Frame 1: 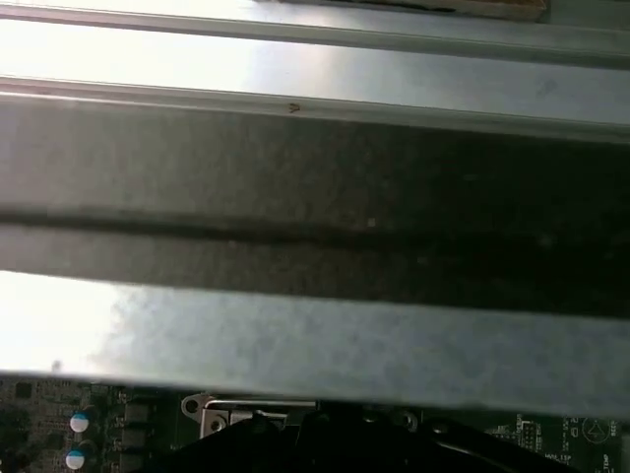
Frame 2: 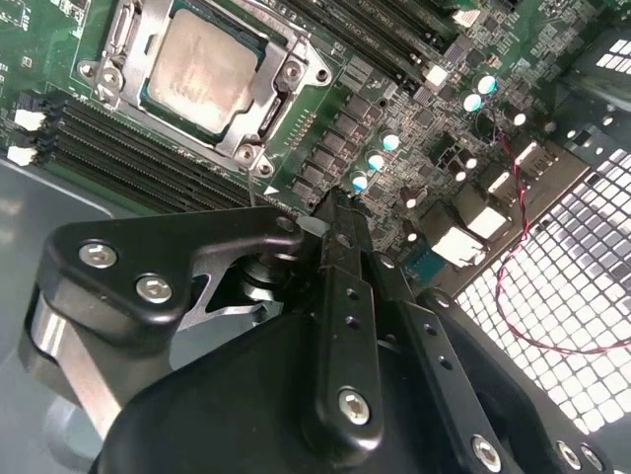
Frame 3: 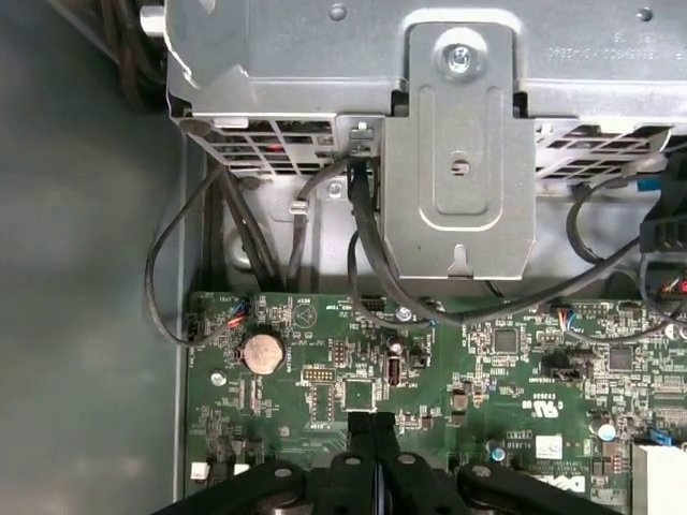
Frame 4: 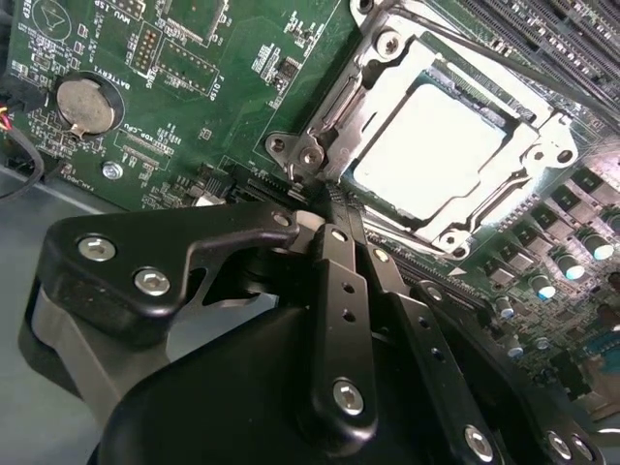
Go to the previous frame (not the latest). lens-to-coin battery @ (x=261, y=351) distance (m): 0.212
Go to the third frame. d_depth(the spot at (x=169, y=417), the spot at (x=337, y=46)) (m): 0.066
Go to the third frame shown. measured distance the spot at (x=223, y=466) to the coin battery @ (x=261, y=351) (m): 0.061
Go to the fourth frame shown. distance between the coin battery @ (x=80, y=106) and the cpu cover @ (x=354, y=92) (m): 0.097
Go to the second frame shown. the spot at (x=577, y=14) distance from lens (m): 0.168
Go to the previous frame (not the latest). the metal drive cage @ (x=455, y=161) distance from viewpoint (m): 0.137
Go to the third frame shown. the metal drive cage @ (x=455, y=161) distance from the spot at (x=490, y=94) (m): 0.024
